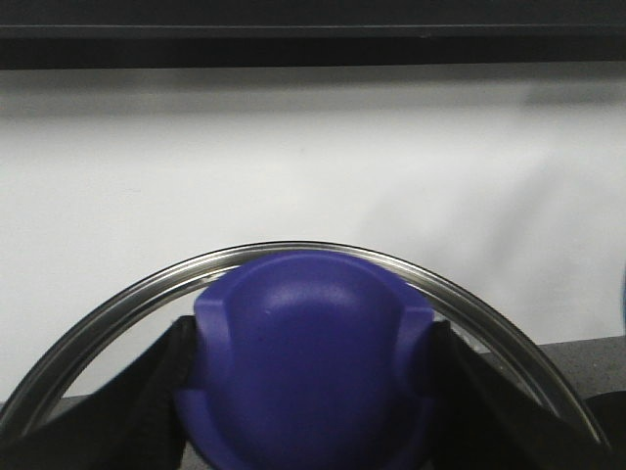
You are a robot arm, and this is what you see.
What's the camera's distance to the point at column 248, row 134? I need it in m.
0.354
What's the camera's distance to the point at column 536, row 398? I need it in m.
0.081
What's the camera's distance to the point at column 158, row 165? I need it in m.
0.353
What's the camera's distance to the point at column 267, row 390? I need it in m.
0.103
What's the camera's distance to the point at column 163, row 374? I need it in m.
0.093
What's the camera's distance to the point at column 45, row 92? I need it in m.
0.315
